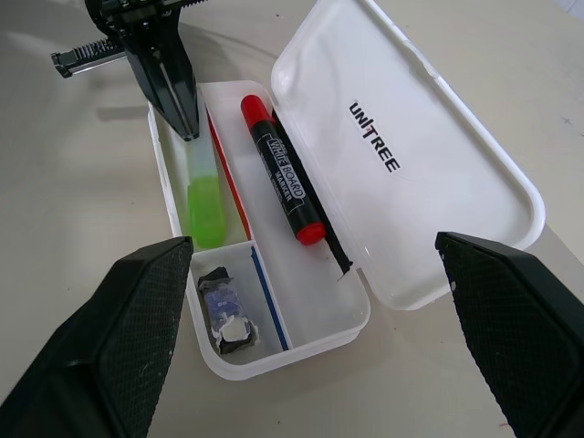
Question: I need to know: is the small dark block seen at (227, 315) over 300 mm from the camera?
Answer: No

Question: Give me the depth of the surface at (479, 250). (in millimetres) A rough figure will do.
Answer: 83 mm

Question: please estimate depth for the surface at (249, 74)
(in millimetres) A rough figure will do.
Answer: 306 mm

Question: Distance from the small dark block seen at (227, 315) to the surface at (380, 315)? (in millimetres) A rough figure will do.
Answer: 86 mm

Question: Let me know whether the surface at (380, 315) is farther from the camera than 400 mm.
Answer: No

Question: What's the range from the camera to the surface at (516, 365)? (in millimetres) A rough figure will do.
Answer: 68 mm

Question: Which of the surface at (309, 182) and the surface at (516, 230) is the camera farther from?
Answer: The surface at (309, 182)

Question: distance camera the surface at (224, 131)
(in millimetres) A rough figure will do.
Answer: 257 mm

